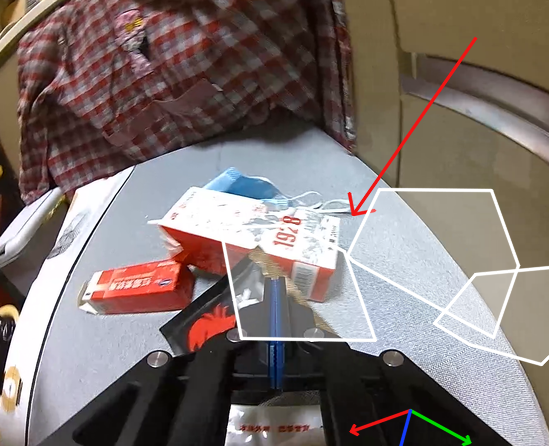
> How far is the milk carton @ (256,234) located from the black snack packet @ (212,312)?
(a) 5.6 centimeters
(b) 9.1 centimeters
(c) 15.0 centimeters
a
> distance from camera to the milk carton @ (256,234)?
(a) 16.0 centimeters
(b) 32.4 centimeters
a
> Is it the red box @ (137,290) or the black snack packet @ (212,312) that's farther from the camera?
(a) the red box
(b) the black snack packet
a
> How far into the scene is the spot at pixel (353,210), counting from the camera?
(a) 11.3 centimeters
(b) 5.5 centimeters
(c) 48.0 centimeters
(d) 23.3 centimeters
d
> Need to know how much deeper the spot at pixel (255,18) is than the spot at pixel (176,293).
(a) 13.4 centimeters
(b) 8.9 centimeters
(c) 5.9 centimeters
c
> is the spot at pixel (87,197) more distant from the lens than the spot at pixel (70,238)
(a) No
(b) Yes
b
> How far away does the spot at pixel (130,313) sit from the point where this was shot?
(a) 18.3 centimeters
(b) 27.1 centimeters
a
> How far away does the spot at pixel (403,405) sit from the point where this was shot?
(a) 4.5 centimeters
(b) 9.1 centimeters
a
